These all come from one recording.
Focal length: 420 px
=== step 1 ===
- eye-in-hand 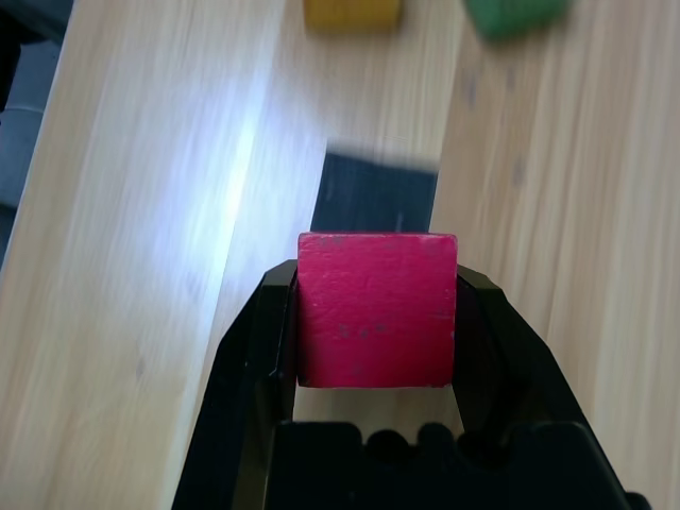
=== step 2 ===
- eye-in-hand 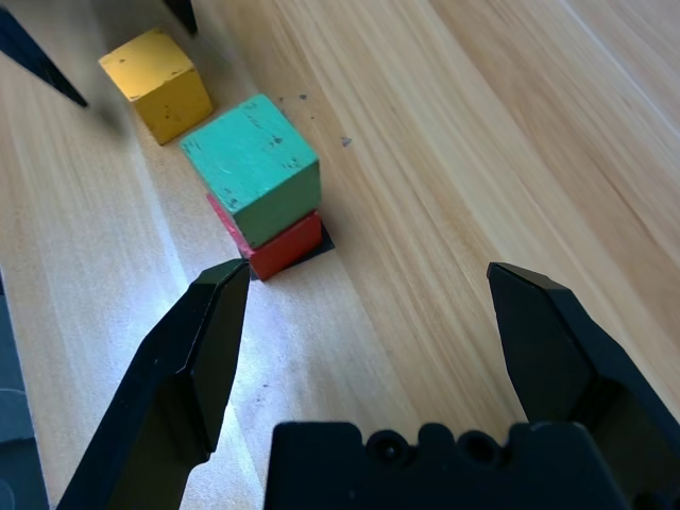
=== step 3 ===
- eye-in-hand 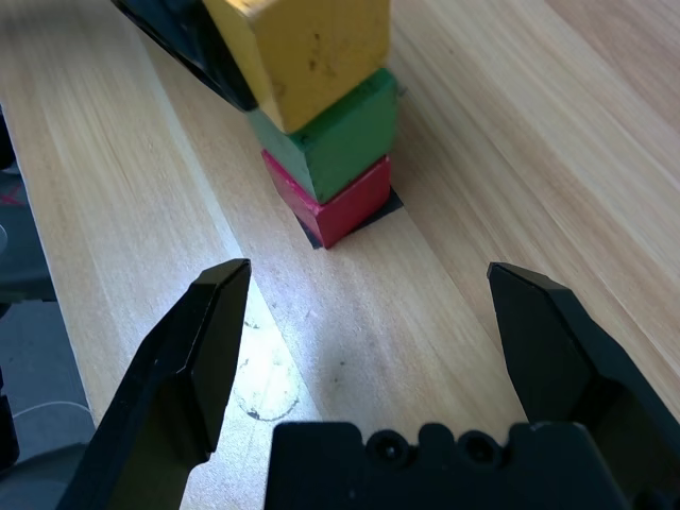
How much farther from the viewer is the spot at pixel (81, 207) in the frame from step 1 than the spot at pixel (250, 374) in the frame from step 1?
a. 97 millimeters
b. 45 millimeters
a
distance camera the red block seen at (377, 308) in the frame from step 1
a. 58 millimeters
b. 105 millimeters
b
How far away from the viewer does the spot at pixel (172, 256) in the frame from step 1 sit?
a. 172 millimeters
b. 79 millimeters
a
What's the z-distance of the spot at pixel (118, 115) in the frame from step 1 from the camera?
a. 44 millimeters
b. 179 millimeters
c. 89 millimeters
b
